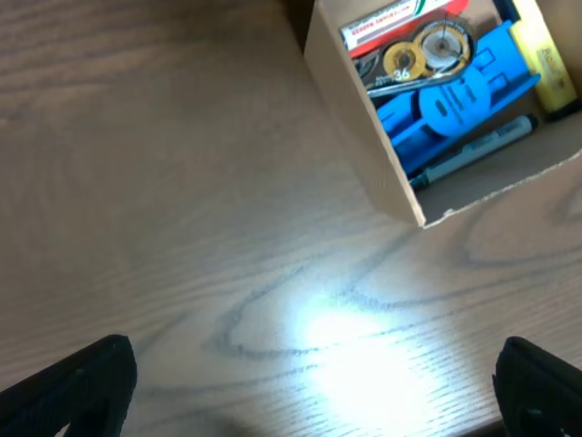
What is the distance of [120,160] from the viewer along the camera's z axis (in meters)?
0.302

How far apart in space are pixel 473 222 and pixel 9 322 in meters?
0.376

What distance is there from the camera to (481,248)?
0.321 metres

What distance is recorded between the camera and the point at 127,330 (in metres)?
0.317

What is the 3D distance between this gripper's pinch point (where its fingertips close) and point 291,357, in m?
0.244

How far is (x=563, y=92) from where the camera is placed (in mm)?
287

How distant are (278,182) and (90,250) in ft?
0.502

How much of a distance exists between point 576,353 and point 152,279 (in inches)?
14.62

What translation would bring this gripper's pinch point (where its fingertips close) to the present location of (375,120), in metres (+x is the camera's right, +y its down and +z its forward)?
(0.039, -0.084, 0.107)

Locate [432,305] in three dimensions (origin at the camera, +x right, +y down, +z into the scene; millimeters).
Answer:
(119, 73, 325)

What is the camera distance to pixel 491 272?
32.4 centimetres

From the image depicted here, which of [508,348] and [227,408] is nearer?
[508,348]

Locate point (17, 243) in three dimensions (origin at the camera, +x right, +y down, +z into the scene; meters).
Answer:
(-0.206, 0.019, 0.306)

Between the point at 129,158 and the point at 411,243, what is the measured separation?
0.756ft

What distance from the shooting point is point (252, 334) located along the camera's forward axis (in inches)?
12.65

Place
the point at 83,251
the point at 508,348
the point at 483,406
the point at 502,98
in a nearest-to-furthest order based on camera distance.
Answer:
the point at 508,348 < the point at 502,98 < the point at 83,251 < the point at 483,406

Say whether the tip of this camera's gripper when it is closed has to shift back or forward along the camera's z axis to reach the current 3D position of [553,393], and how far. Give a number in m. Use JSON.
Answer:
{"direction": "back", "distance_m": 0.027}

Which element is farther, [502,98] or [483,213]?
[483,213]

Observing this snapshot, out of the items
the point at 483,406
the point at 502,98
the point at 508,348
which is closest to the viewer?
the point at 508,348

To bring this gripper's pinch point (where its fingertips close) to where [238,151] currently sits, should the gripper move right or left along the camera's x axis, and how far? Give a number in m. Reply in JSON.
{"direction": "left", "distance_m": 0.044}

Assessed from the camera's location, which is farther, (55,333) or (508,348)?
(55,333)

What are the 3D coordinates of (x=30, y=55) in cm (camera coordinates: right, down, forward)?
(-18.7, -11.8, 29.2)

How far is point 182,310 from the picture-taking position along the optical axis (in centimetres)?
31.7

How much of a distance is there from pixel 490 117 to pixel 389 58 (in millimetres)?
100

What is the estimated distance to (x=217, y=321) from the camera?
31.9 centimetres

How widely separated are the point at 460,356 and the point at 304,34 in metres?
0.293

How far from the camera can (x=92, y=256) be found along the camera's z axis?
310mm
